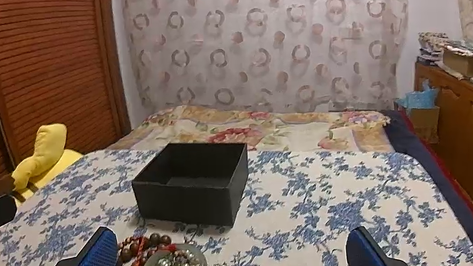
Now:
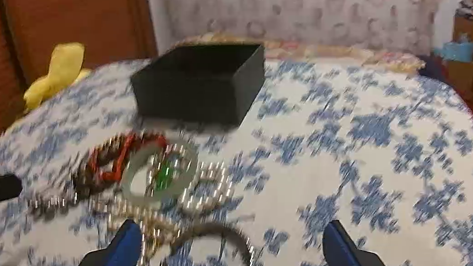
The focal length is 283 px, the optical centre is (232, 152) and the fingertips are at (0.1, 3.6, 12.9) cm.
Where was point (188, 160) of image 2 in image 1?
[196, 264]
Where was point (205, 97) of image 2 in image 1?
[203, 203]
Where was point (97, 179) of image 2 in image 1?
out of view
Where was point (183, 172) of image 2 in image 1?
out of view
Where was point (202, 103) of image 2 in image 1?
[200, 208]
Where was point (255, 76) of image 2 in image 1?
[242, 176]
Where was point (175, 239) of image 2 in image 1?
out of view
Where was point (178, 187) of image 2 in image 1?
out of view
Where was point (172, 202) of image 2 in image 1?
out of view
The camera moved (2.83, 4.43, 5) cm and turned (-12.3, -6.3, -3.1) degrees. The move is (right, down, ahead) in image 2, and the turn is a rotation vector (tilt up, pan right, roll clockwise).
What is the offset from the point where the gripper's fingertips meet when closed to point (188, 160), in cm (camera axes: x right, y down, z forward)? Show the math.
Same point in image 1: (196, 264)
Lens distortion: too large to triangulate
Estimated depth ≈ 24.0 cm
Right of the camera = (x − centre x) × depth ÷ focal length = (188 − 232) × 24.0 ÷ 283 = -3.7 cm
Down from the camera = (y − centre y) × depth ÷ focal length = (160 − 152) × 24.0 ÷ 283 = 0.7 cm
Offset = (right, down, depth) − fingertips = (-3.7, 0.7, 24.0) − (0.1, 3.6, 12.9) = (-3.8, -2.9, 11.1) cm
Between the fingers? no
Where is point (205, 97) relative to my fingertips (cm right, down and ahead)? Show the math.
Same point in image 1: (203, 203)
Lens distortion: small
With the camera's turn undone = (203, 203) rotated by (12.3, 6.3, 3.1) degrees = (233, 141)
Parallax in y = 141 − 97 = 44 px
Pixels from centre = 141 − 152 = -11 px
Depth = (focal length × move down − pixels from centre × move ahead) ÷ parallax = (283 × 4.43 − (-11) × 5) ÷ 44 = (1253.69 − (-55)) ÷ 44 = 1308.69 ÷ 44 = 29.7 cm
Right of the camera = (x − centre x) × depth ÷ focal length = (205 − 232) × 29.7 ÷ 283 = -2.8 cm
Down from the camera = (y − centre y) × depth ÷ focal length = (97 − 152) × 29.7 ÷ 283 = -5.8 cm
Offset = (right, down, depth) − fingertips = (-2.8, -5.8, 29.7) − (0.1, 3.6, 12.9) = (-2.9, -9.4, 16.8) cm
Between the fingers? no
